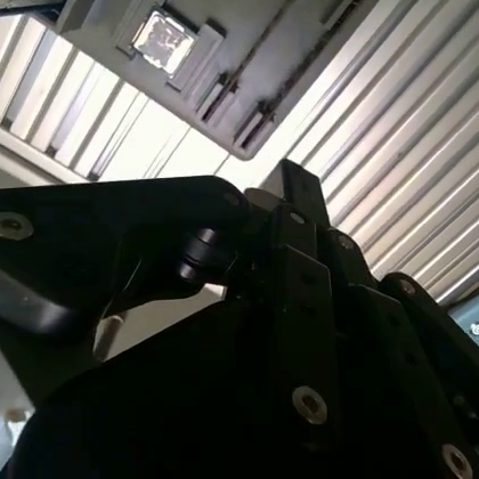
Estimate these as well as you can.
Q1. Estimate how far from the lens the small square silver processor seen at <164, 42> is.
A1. roughly 31.7 cm

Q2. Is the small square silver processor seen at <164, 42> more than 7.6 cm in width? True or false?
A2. false

